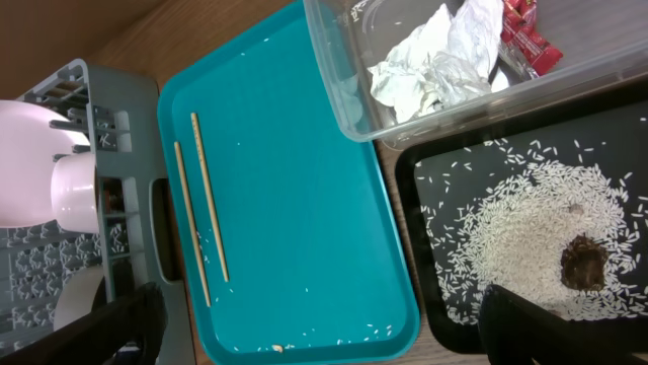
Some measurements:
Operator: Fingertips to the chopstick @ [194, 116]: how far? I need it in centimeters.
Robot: approx 43.5 cm
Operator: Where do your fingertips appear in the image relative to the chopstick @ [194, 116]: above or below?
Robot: below
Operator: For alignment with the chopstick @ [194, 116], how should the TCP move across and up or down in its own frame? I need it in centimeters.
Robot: 18.3 cm to the left; 3.9 cm down
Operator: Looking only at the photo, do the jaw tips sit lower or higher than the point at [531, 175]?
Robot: lower
